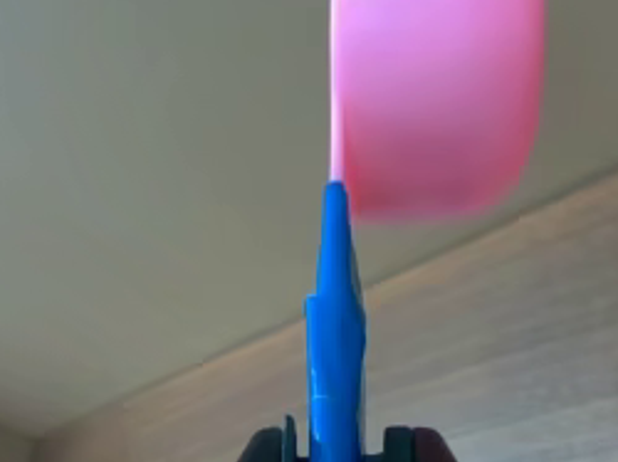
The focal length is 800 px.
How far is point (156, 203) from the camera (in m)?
0.579
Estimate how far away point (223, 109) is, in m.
0.487
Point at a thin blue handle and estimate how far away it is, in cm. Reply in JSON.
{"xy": [337, 352], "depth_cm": 8.6}
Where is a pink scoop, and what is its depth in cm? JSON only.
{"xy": [436, 18], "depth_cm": 12.9}
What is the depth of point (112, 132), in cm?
51.9
